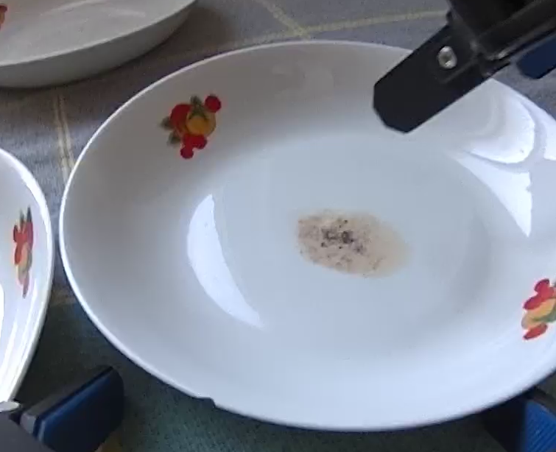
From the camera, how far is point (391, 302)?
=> Approx. 16.6 cm.
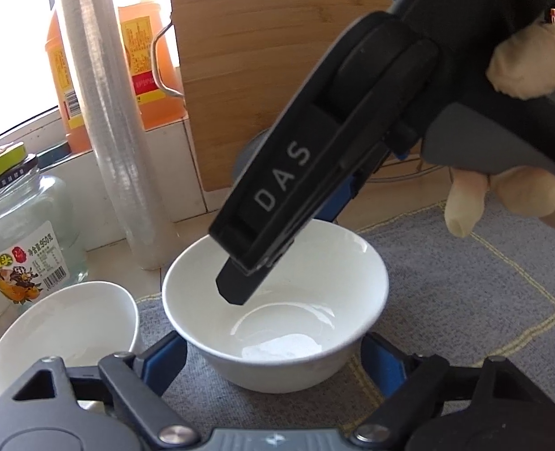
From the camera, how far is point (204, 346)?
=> Approx. 11.3 cm.
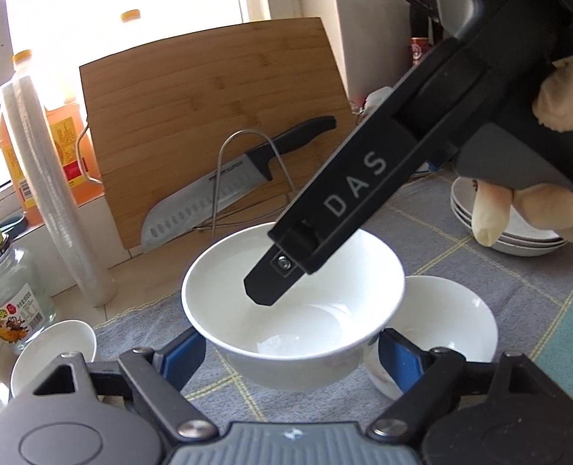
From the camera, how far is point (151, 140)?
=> Approx. 36.4 cm.
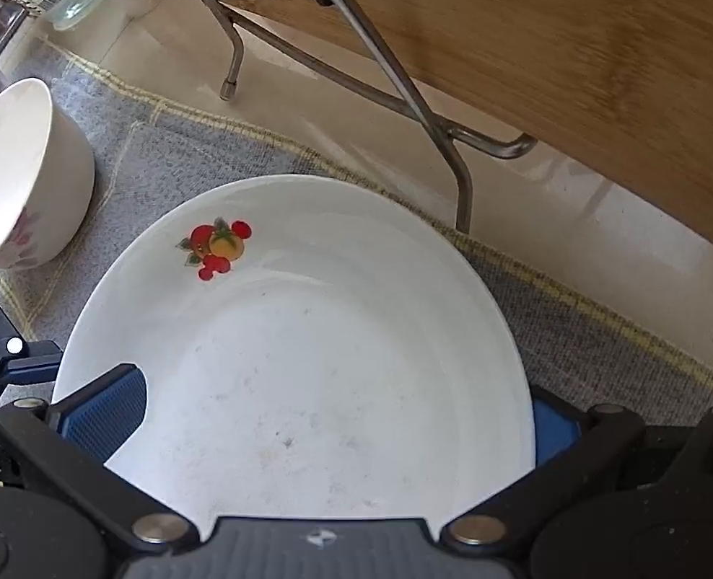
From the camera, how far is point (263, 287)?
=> Approx. 19.1 cm.
